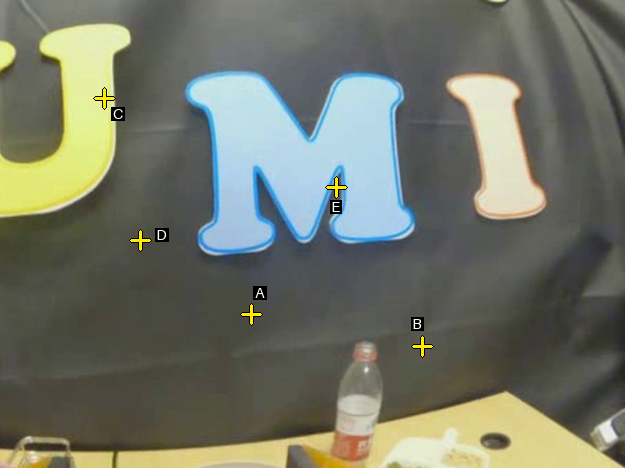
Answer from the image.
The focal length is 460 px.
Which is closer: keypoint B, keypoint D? Keypoint D.
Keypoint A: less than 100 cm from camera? Yes.
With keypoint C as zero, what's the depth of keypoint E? About 13.3 cm.
